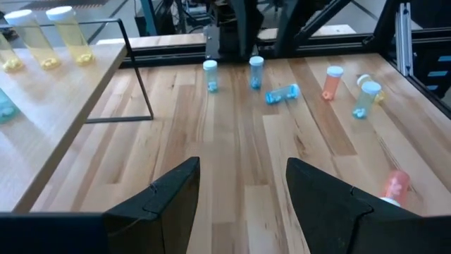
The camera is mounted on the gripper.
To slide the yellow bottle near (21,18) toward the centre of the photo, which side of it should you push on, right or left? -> left
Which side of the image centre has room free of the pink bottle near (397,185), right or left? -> left
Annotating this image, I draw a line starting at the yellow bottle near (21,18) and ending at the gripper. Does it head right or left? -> right
